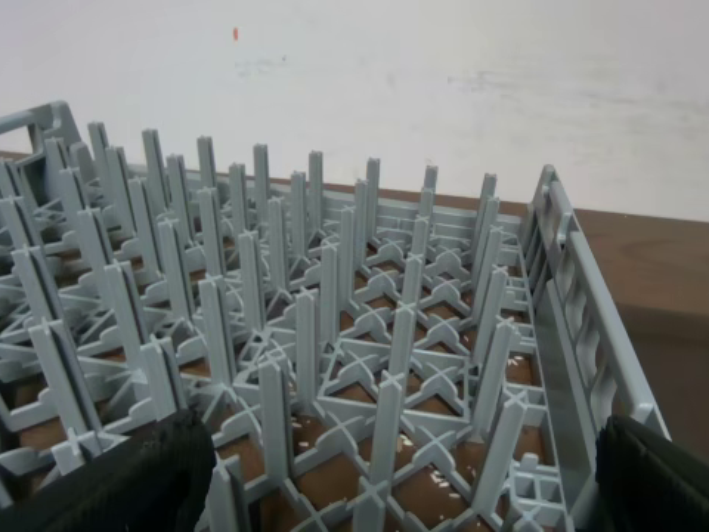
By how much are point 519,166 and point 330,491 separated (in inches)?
18.01

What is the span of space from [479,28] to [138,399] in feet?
1.56

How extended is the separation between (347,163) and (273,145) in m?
0.09

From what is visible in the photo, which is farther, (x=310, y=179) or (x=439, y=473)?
(x=310, y=179)

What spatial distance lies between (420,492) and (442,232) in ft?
0.94

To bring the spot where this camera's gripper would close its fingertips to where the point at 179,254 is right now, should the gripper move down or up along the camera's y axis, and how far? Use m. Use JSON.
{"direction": "up", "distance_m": 0.041}

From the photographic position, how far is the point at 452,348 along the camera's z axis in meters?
0.34

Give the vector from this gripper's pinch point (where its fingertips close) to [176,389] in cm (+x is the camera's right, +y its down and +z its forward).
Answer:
(-9.3, 2.5, 14.2)

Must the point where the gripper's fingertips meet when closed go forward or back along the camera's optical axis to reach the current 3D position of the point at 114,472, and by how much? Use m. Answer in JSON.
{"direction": "back", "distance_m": 0.023}

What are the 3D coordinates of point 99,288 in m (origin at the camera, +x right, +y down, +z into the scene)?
(-0.179, 0.016, 0.358)

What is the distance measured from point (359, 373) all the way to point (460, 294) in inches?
4.79

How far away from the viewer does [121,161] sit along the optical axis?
0.43 metres

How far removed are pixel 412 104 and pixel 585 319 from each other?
37.2 centimetres

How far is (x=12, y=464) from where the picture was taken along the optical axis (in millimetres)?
253

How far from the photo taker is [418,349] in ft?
1.09

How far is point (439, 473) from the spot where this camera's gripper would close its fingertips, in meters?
0.19

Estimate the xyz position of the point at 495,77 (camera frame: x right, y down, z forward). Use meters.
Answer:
(0.160, -0.214, 0.530)

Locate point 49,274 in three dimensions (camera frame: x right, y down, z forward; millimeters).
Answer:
(-172, 5, 289)

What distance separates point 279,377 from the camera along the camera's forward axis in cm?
21.2

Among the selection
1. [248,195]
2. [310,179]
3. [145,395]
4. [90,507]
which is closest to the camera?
[90,507]

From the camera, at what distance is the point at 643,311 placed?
407mm

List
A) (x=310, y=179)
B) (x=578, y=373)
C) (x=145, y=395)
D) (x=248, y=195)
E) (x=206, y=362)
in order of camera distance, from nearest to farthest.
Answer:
(x=578, y=373), (x=145, y=395), (x=206, y=362), (x=310, y=179), (x=248, y=195)

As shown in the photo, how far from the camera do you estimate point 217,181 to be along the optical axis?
0.52 meters

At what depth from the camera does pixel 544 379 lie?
309mm

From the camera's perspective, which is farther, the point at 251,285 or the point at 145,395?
the point at 251,285

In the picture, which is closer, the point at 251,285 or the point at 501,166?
the point at 251,285

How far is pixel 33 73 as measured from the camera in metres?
0.59
